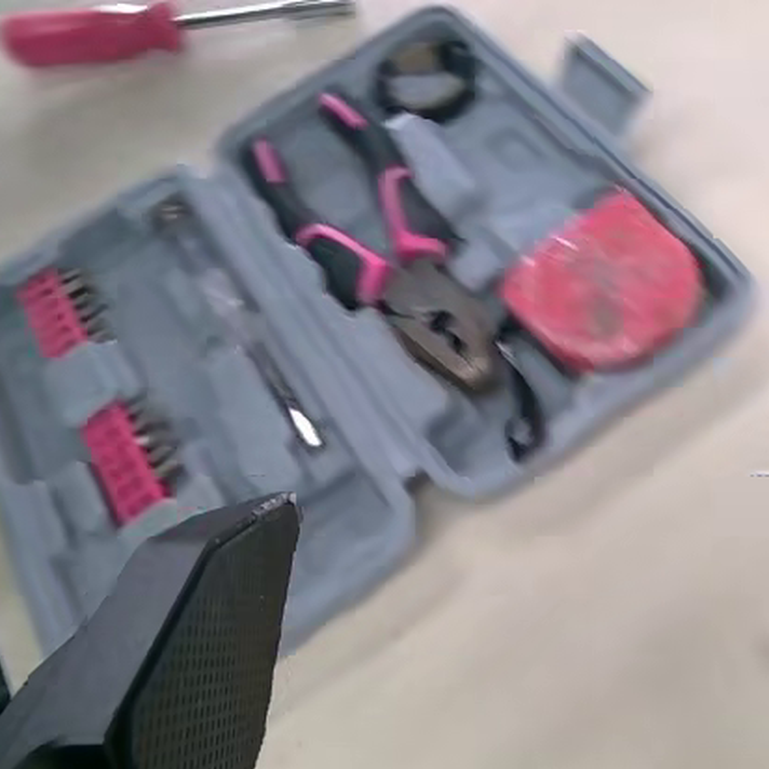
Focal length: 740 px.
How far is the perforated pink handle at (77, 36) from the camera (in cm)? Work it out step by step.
Real span ≈ 8.8 cm
Endpoints: (0, 42), (179, 29)
Apparent span = √((179 - 0)² + (42 - 29)²) = 179 px
Distance from the camera = focal length × real span / apparent span = 740 × 8.8 / 179 = 36.4 cm
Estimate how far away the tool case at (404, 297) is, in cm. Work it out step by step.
Real span ≈ 24.9 cm
Endpoints: (8, 541), (627, 161)
Apparent span = √((627 - 8)² + (541 - 161)²) = 726 px
Distance from the camera = focal length × real span / apparent span = 740 × 24.9 / 726 = 25.4 cm
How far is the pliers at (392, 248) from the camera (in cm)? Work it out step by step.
Real span ≈ 4.8 cm
Endpoints: (331, 291), (440, 216)
Apparent span = √((440 - 331)² + (291 - 216)²) = 132 px
Distance from the camera = focal length × real span / apparent span = 740 × 4.8 / 132 = 26.9 cm
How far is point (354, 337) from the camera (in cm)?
25.3
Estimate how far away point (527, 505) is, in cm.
23.4
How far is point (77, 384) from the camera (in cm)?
26.3
